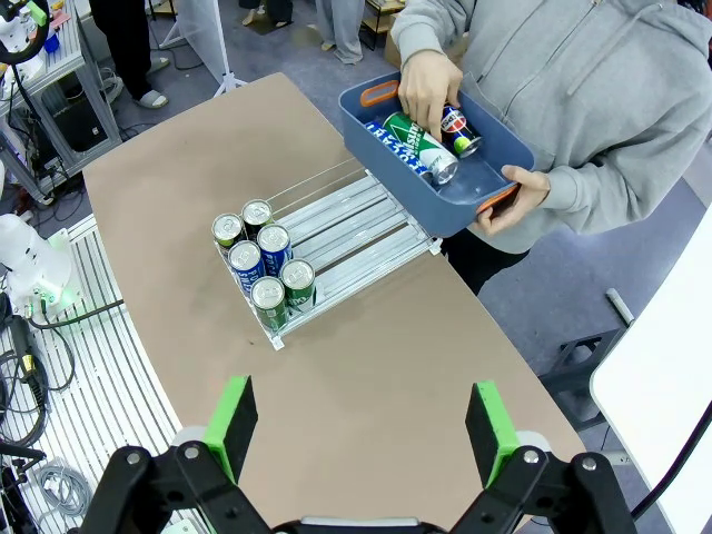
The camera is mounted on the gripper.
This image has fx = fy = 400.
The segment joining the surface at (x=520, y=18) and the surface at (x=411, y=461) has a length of 75.9 cm.
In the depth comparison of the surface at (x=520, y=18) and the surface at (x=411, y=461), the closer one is the surface at (x=520, y=18).
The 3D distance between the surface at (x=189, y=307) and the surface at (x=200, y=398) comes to 17.5 cm.
